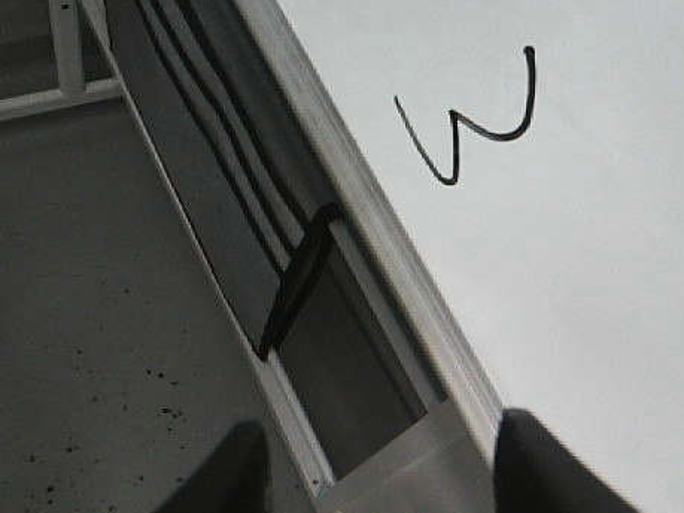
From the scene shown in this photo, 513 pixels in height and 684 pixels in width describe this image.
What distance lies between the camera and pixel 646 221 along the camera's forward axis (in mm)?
268

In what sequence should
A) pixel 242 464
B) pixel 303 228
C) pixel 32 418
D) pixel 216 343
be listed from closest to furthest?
pixel 242 464 < pixel 303 228 < pixel 32 418 < pixel 216 343

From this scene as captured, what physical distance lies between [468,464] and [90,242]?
920 mm

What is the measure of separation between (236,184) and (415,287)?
28.0cm

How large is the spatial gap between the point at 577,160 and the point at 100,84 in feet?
3.597

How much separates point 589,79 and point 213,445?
926mm

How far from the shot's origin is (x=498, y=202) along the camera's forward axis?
304mm

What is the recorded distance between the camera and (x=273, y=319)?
24.08 inches

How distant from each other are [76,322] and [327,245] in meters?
0.751

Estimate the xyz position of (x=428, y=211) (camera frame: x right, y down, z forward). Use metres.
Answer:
(0.039, -0.020, 0.325)

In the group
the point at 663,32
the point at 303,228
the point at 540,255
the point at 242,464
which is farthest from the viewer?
the point at 303,228

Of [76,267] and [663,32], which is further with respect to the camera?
[76,267]

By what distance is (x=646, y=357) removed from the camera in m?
0.268

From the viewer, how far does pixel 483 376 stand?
1.014 feet

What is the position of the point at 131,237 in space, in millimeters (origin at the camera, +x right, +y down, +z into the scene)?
(-338, -30, 1206)

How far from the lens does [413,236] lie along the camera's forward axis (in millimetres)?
329

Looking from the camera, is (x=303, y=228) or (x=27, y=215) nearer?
(x=303, y=228)

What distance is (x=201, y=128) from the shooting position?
23.66 inches

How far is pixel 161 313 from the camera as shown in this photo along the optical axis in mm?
1161

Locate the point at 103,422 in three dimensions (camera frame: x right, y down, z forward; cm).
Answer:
(-34.0, 23.8, 106.9)

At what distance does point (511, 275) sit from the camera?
11.85 inches

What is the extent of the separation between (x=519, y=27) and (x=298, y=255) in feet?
0.837

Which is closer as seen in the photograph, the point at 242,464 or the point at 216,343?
the point at 242,464
